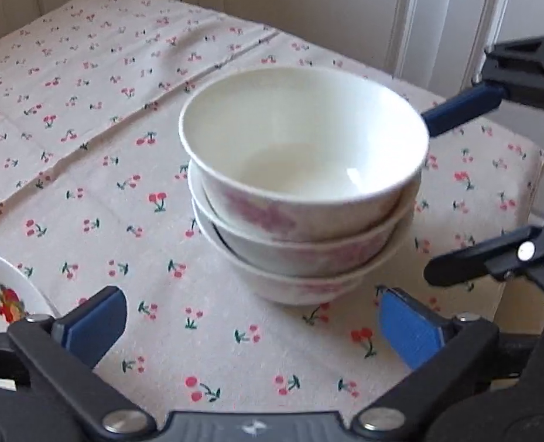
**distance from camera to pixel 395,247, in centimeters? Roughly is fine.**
roughly 19 centimeters

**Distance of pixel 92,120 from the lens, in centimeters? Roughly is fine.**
roughly 34 centimeters

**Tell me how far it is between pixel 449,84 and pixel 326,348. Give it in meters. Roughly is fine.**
roughly 0.67 meters

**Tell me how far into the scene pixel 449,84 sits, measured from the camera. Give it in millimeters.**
roughly 732 millimeters

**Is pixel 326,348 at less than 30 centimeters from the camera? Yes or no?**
yes

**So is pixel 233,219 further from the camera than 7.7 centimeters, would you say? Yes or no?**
yes

